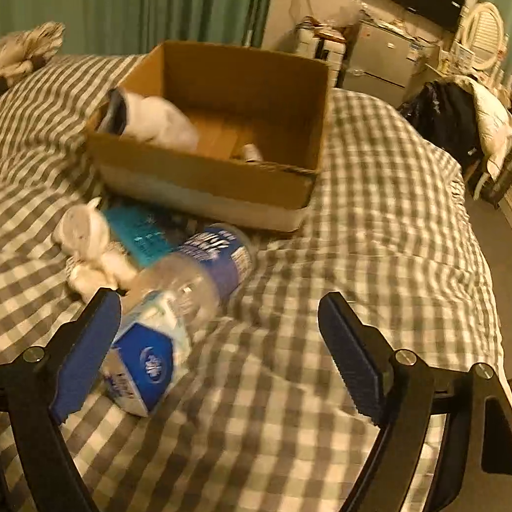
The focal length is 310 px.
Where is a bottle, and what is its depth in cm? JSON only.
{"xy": [213, 262], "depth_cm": 23.1}
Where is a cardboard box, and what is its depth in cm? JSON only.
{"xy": [238, 95], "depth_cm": 38.9}
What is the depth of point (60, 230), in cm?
24.0
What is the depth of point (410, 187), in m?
0.298
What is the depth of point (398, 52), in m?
1.356
